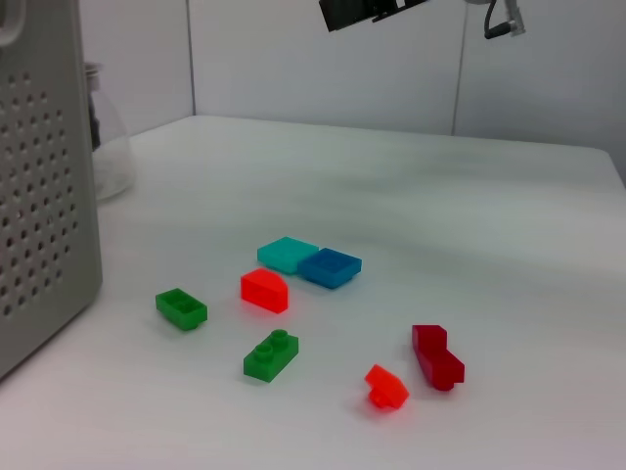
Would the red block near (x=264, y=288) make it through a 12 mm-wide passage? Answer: nope
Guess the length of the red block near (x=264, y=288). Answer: 32 mm
